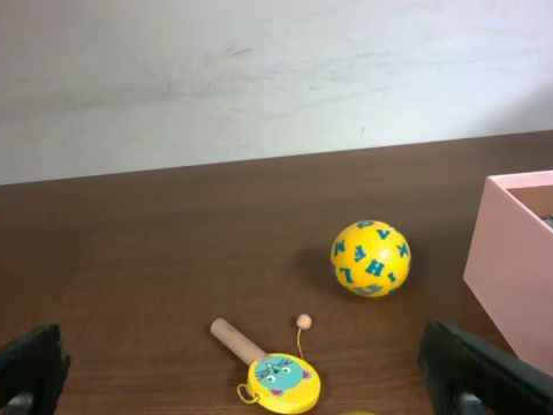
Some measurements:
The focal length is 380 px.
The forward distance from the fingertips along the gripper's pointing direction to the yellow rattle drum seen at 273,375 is 11.2 cm.
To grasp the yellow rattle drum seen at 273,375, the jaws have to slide right.
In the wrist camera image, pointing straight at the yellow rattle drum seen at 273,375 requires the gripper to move down.
